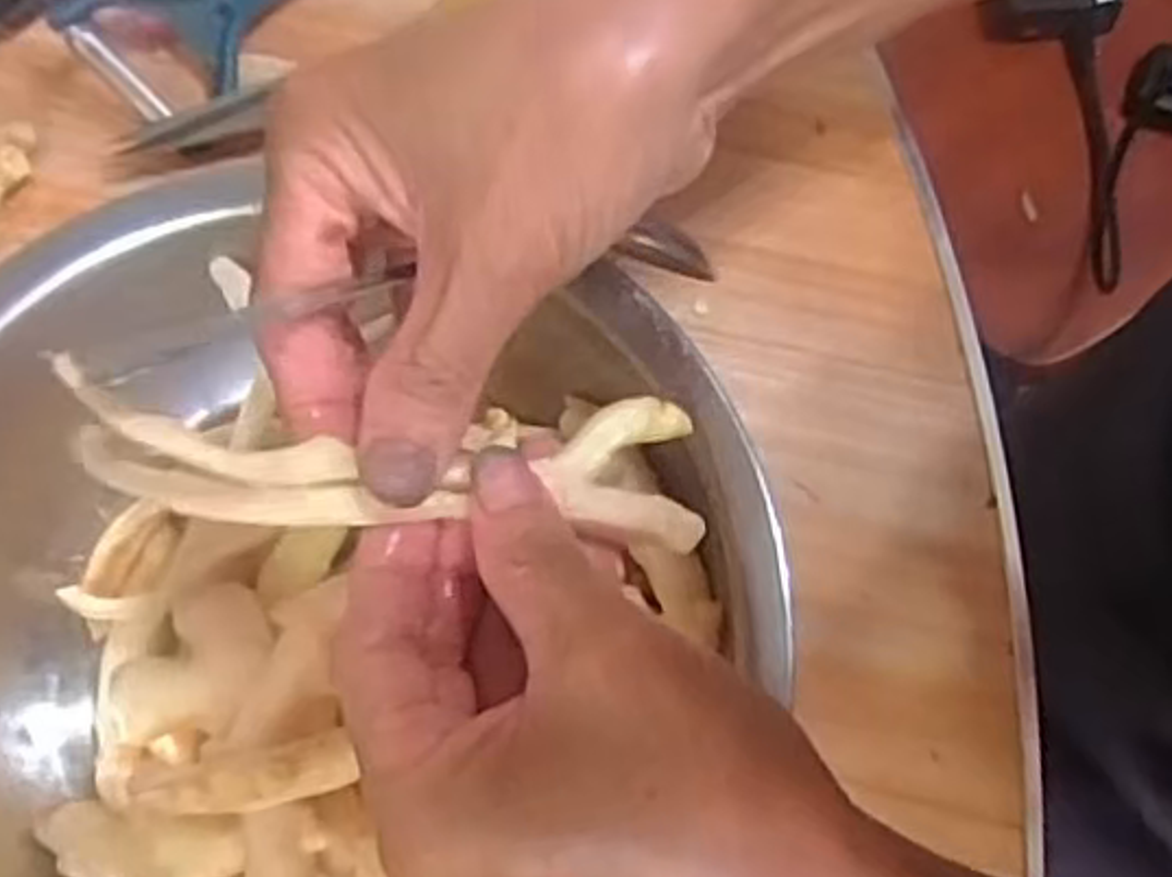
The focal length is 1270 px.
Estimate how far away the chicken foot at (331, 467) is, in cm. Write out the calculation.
Opposite edges: (80, 467), (695, 512)
Actual size ~ 14.4 cm
Size in the image = sqrt((695 - 80)**2 + (512 - 467)**2) = 617 px
Depth = focal length * actual size / size in the image = 1270 * 14.4 / 617 = 29.6 cm
